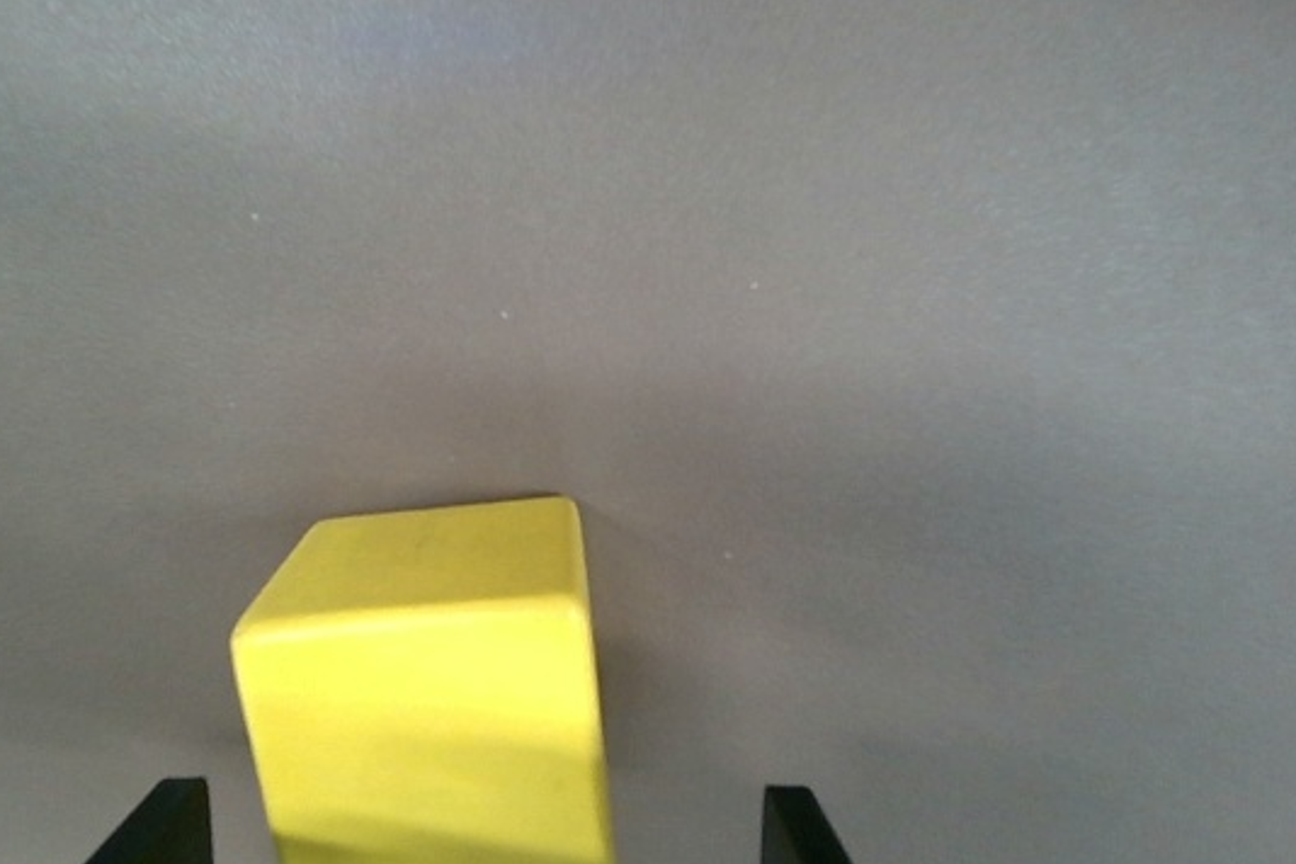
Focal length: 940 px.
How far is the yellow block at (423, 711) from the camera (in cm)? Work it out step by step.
Physical size ~ 4.9 cm
Opposite edges: (248, 729), (596, 695)
Size in pixels = sqrt((596 - 248)**2 + (729 - 695)**2) = 350 px
Depth = focal length * physical size / size in pixels = 940 * 4.9 / 350 = 13.2 cm
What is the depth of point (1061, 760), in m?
0.187
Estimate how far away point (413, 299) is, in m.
0.163
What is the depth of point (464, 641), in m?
0.129
